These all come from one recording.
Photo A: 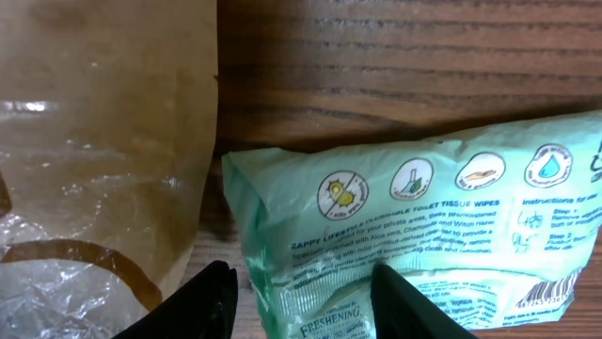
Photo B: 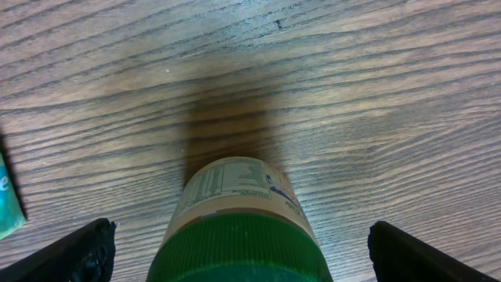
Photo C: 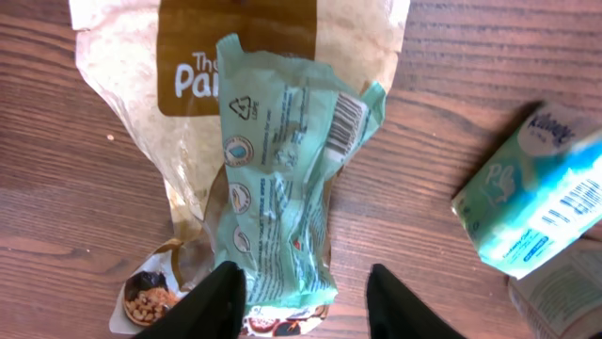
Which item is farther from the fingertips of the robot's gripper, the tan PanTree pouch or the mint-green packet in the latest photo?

The tan PanTree pouch.

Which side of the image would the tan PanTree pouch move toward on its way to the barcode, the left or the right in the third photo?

Right.

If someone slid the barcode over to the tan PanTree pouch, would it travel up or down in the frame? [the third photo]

Up.

